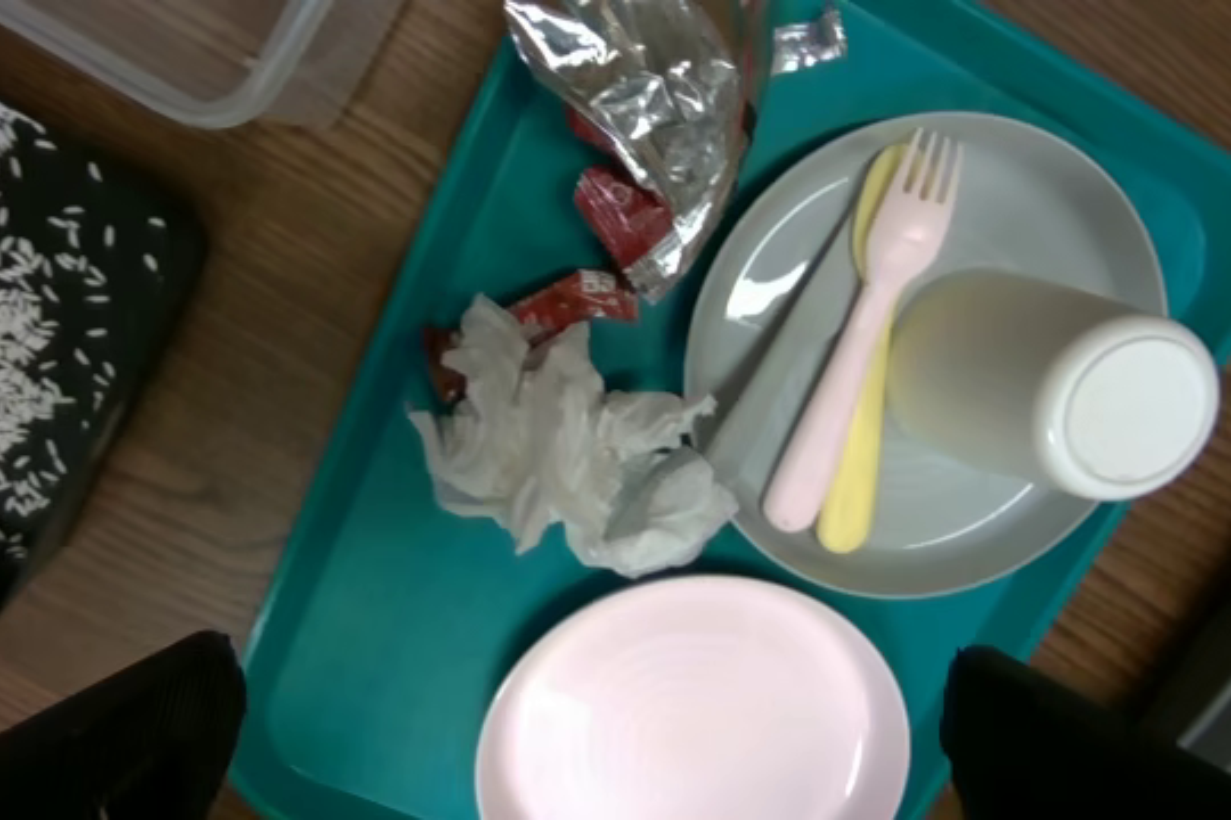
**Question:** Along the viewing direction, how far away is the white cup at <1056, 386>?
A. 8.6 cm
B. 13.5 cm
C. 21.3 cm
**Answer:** C

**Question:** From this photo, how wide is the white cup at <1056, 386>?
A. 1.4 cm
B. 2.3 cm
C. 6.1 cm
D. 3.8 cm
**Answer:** C

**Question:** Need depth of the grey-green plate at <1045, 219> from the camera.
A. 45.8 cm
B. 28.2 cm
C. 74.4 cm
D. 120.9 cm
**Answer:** B

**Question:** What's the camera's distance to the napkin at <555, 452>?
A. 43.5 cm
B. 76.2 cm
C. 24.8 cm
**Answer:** C

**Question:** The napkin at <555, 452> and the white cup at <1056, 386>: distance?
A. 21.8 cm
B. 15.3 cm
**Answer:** B

